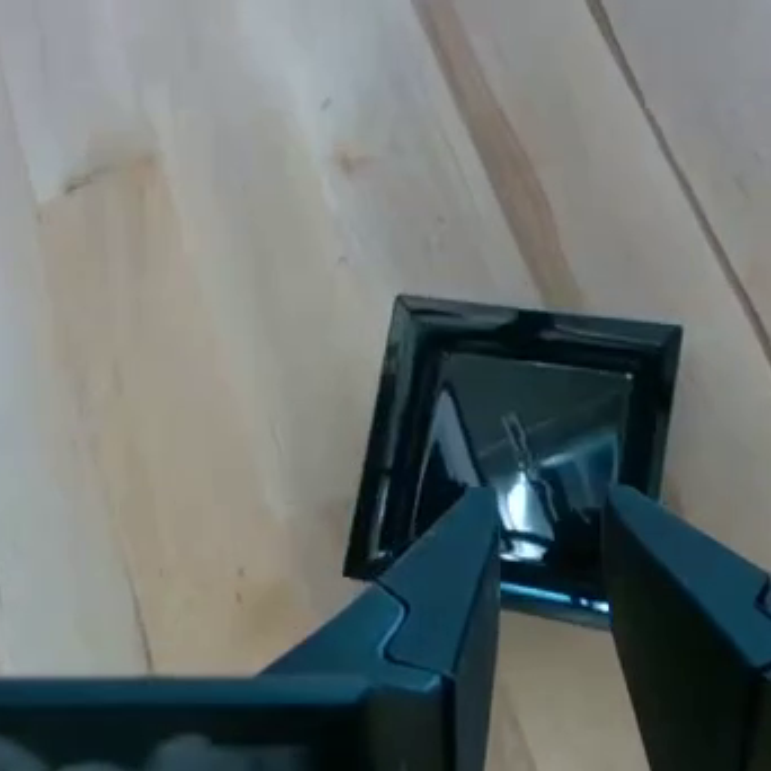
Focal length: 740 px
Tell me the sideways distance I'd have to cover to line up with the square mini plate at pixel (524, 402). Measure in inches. left: 0.2
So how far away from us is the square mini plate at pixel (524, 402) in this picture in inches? 6.5
